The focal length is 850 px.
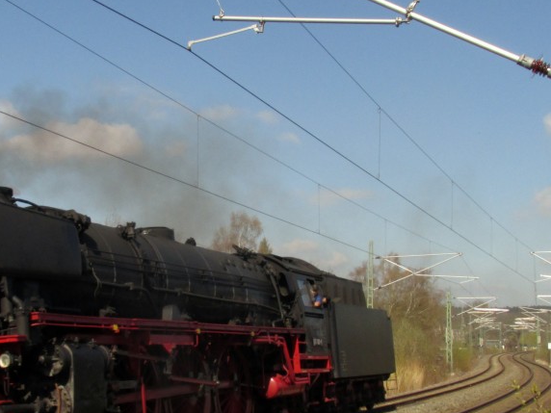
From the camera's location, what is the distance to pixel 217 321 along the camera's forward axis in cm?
1651

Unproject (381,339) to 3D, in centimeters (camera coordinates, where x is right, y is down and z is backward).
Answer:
(304, 384, -2452)

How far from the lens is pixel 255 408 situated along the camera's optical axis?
18.7 meters

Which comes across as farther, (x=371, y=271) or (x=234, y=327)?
(x=371, y=271)

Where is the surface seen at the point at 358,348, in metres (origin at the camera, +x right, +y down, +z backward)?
(2.17, 3.73, -22.34)

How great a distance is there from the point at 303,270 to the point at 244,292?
361 cm

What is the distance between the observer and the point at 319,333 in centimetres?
2030

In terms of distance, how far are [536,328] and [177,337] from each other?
6848cm

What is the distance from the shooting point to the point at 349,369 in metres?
21.4

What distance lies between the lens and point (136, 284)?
1366cm

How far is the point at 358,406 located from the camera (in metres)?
23.4

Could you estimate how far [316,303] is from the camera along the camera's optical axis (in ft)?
67.3

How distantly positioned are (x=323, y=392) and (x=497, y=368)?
41.4 metres

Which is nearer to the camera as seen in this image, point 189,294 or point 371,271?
point 189,294

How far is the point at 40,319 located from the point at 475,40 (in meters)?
6.25

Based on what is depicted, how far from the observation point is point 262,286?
18961mm

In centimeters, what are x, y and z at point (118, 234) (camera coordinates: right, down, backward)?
(-262, 47, -1406)

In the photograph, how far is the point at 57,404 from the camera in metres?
10.7

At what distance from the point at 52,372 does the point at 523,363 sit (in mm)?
63294

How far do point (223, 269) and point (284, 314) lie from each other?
9.09 feet
